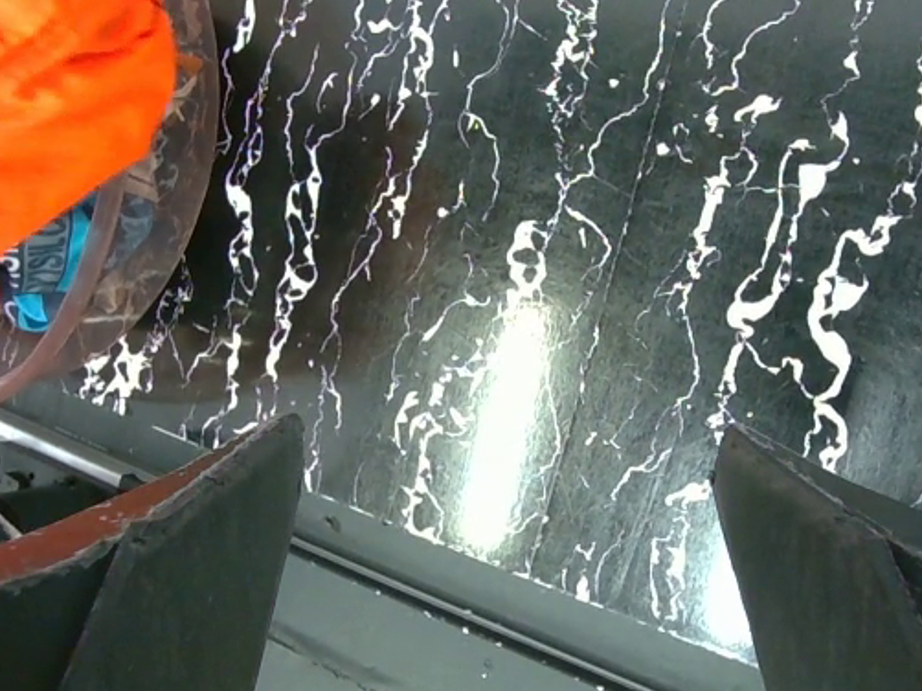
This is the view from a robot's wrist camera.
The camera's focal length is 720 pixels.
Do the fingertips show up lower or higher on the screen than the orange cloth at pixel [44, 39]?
lower
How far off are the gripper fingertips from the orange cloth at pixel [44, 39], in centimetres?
29.0
